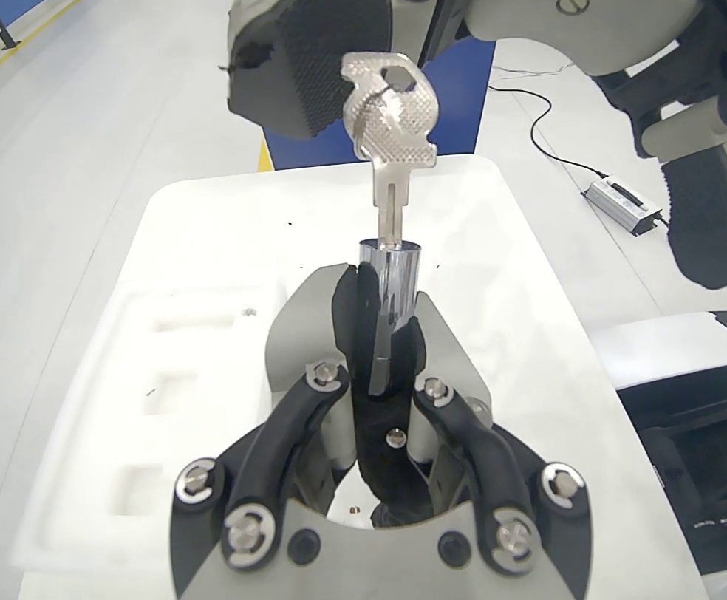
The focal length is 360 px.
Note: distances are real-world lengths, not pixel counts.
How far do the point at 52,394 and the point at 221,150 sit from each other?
1252mm

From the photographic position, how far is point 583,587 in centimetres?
5.4

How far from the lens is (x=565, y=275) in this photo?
1223 millimetres

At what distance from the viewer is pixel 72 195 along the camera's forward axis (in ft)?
5.319

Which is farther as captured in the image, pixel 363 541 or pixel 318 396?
pixel 318 396

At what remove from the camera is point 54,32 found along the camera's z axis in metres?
3.086

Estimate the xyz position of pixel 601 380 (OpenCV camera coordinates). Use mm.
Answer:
(262, 90, 371)

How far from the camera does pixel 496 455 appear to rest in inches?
2.79

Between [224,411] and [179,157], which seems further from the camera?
[179,157]

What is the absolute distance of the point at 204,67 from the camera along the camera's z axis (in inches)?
90.88

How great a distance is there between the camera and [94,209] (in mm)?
1548

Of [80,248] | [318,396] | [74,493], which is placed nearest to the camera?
[318,396]

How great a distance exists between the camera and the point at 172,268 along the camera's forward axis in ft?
1.660

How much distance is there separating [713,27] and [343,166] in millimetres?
593

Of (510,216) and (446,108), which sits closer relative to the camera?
(510,216)

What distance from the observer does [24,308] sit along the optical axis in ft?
4.140

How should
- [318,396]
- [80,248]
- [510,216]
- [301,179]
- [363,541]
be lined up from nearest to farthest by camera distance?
1. [363,541]
2. [318,396]
3. [510,216]
4. [301,179]
5. [80,248]

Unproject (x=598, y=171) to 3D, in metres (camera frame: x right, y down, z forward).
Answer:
(1.081, -0.590, 1.535)

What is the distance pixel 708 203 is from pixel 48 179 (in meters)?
2.374

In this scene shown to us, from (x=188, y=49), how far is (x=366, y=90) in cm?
324.4

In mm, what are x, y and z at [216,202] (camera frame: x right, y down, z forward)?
(-241, -160, 586)

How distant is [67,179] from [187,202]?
1637 mm

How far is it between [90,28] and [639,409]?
15.174 ft
